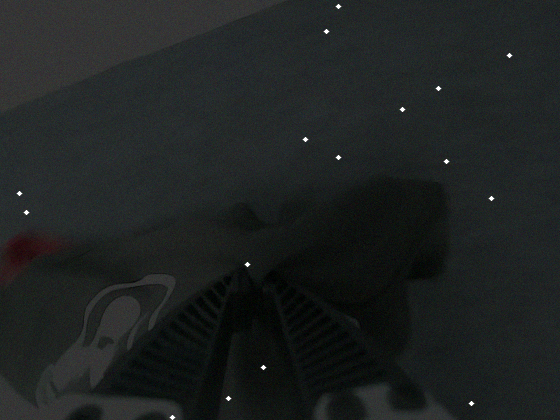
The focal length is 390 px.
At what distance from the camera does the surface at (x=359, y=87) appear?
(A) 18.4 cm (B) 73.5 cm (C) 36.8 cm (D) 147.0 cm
(C)
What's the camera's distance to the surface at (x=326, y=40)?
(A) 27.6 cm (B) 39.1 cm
(B)
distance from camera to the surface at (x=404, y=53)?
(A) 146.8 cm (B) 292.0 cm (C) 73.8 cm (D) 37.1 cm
(D)
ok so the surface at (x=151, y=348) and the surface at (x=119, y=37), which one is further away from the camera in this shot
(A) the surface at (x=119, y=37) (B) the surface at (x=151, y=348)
(A)
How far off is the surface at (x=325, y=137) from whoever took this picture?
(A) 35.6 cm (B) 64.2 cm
(A)
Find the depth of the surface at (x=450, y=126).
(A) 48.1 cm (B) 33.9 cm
(B)
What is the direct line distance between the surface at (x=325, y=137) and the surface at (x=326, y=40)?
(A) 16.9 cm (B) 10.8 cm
(B)
